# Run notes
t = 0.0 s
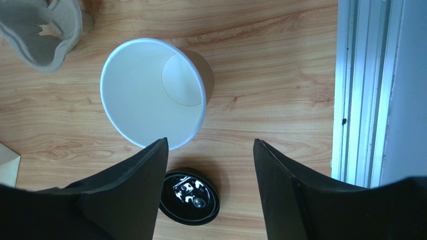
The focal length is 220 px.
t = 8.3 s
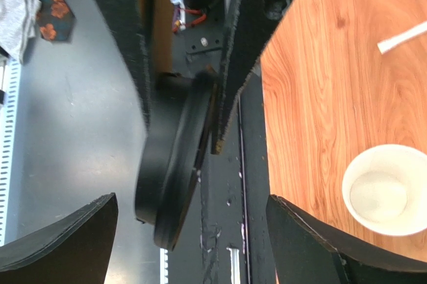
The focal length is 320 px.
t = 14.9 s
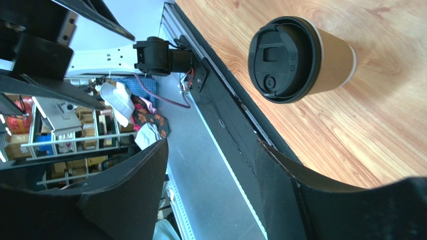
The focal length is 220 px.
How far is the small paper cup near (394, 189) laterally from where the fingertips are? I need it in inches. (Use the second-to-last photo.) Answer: Right by 10 in
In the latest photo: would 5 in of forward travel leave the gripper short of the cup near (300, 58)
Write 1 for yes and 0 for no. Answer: 0
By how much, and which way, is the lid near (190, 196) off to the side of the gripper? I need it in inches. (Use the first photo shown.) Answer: Left by 1 in
